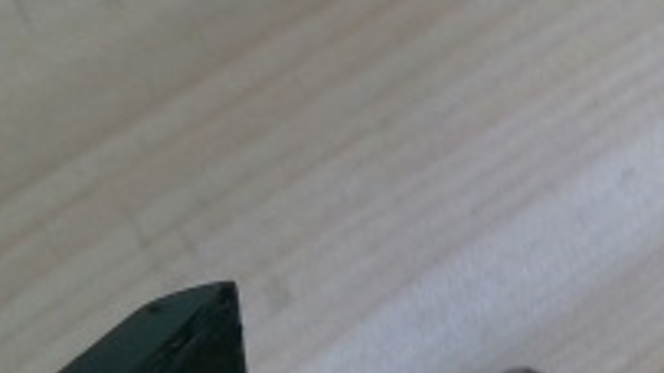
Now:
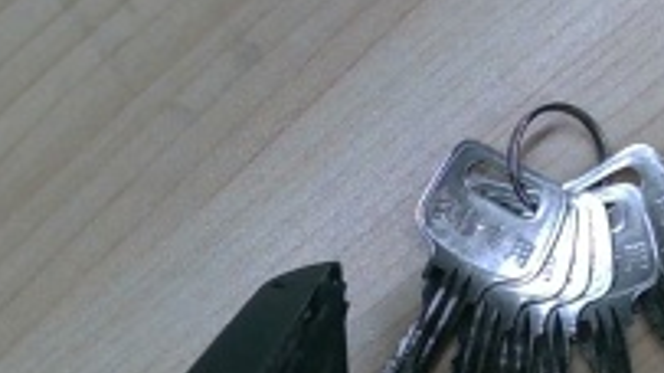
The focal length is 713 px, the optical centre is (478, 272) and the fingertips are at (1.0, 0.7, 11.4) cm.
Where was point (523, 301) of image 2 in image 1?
out of view
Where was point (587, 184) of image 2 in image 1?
out of view
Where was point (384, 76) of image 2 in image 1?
[387, 329]
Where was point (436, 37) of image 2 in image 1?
[433, 302]
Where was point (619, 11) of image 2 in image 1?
[582, 294]
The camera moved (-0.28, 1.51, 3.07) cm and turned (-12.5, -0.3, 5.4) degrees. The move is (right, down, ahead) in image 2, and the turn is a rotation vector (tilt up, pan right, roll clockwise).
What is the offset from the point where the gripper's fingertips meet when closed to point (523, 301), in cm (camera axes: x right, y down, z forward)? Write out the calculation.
Same point in image 1: out of view, so can't triangulate
Estimated depth: about 12.4 cm
Right of the camera = (x - centre x) * depth / focal length = (523 - 478) * 12.4 / 713 = 0.8 cm
Down from the camera = (y - centre y) * depth / focal length = (301 - 272) * 12.4 / 713 = 0.5 cm
From the fingertips = (right, down, depth) - fingertips = (0.8, 0.5, 12.4) - (1.0, 0.7, 11.4) = (-0.2, -0.2, 1.0) cm
Would the fingertips close on that exact spot? maybe
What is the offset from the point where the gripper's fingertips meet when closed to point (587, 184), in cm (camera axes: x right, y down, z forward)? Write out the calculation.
Same point in image 1: out of view, so can't triangulate
Estimated depth: about 12.7 cm
Right of the camera = (x - centre x) * depth / focal length = (587 - 478) * 12.7 / 713 = 1.9 cm
Down from the camera = (y - centre y) * depth / focal length = (184 - 272) * 12.7 / 713 = -1.6 cm
From the fingertips = (right, down, depth) - fingertips = (1.9, -1.6, 12.7) - (1.0, 0.7, 11.4) = (0.9, -2.3, 1.3) cm
Would the fingertips close on that exact spot? no
